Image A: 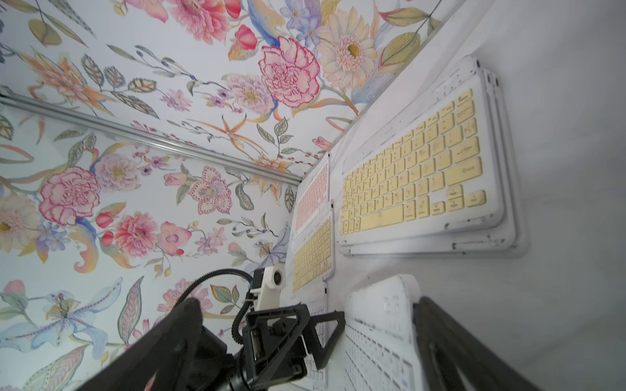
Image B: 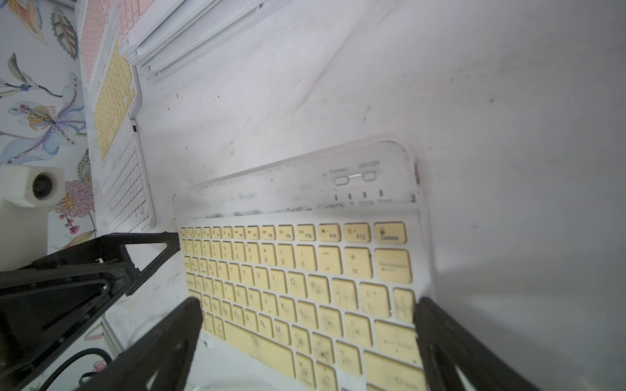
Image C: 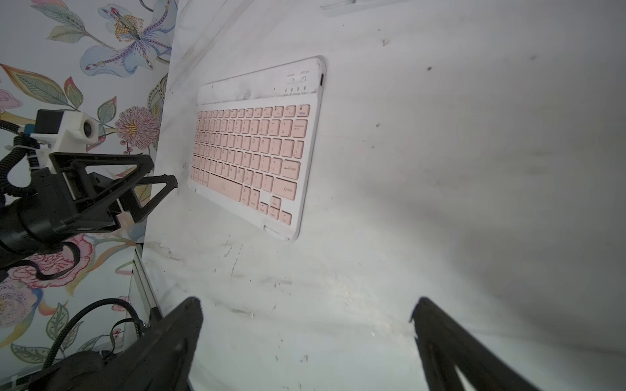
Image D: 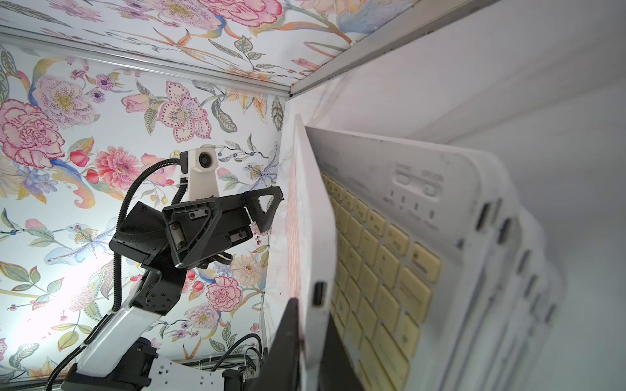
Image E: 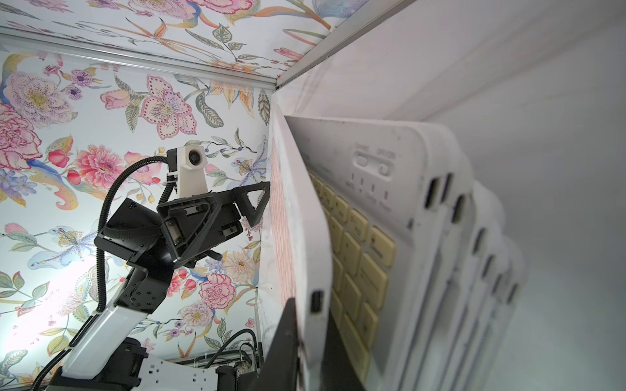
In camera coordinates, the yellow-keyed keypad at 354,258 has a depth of 0.096 m.
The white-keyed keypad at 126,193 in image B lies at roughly 0.355 m from the camera.
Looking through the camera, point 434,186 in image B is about 0.094 m away.
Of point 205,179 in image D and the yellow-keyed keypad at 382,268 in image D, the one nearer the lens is the yellow-keyed keypad at 382,268 in image D.
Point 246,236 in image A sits 0.799 m from the camera.
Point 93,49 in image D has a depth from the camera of 0.555 m.
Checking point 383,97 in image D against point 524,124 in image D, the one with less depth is point 524,124 in image D.
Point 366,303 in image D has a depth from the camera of 0.122 m.
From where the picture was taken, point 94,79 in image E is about 0.582 m away.
